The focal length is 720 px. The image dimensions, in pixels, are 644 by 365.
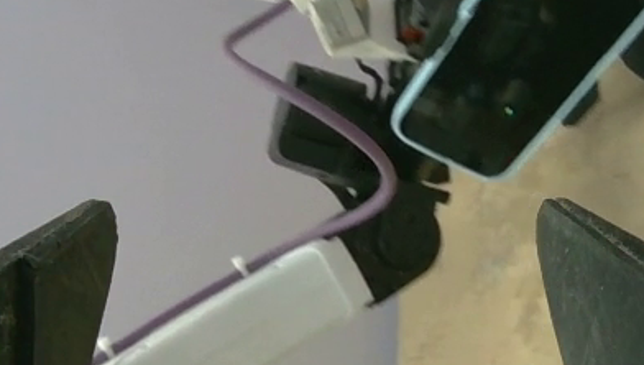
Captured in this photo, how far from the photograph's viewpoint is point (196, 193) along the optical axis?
0.847 meters

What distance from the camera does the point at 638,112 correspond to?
0.466 metres

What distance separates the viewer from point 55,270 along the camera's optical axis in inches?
4.63

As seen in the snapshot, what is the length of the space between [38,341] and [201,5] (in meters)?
0.844

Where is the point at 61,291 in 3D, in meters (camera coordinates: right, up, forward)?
(-0.043, -0.018, 0.121)

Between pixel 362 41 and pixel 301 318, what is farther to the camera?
pixel 301 318

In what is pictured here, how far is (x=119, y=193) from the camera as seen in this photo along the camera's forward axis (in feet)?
2.704

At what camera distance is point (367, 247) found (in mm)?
460

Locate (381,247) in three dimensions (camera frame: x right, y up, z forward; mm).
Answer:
(38, -41, 459)

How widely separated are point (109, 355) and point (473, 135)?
0.252 metres

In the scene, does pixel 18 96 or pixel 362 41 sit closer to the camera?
pixel 362 41

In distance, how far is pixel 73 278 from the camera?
0.127m

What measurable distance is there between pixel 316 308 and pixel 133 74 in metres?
0.516

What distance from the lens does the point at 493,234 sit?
0.640 metres

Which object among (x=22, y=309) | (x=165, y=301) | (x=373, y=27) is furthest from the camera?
(x=165, y=301)

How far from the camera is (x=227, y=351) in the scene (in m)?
0.437

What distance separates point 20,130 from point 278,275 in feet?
1.633

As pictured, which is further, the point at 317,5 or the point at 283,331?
the point at 283,331

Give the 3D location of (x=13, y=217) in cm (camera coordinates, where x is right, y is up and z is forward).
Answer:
(-33.7, -3.8, 78.8)

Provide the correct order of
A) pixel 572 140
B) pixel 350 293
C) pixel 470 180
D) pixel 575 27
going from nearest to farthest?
1. pixel 575 27
2. pixel 350 293
3. pixel 572 140
4. pixel 470 180

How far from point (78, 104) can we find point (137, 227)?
16.3cm

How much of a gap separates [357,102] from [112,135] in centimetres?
46.0

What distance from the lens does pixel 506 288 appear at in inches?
23.91
